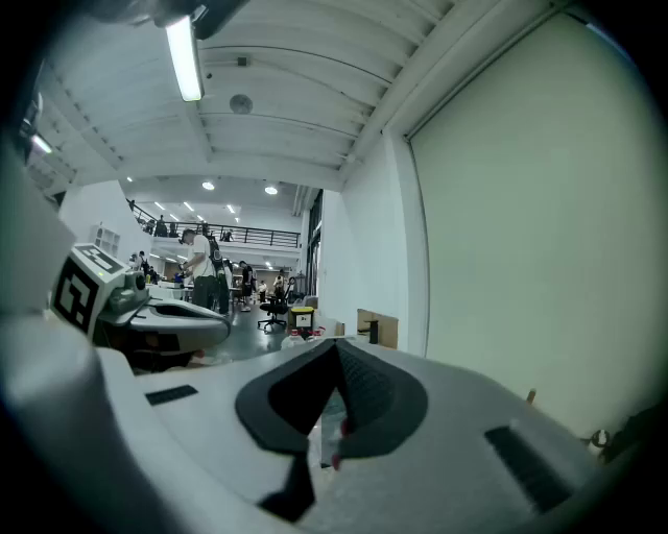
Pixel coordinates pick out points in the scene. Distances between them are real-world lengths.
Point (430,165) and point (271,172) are 2.00 metres apart.
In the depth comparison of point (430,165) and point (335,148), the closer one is point (430,165).
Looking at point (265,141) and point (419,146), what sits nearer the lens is point (419,146).
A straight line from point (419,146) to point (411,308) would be 1.36 metres long.
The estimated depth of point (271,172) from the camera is 1.99 metres.
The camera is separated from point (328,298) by 2.63 metres.
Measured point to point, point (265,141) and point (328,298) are 2.56 metres apart.
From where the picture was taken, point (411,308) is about 0.93 metres away.
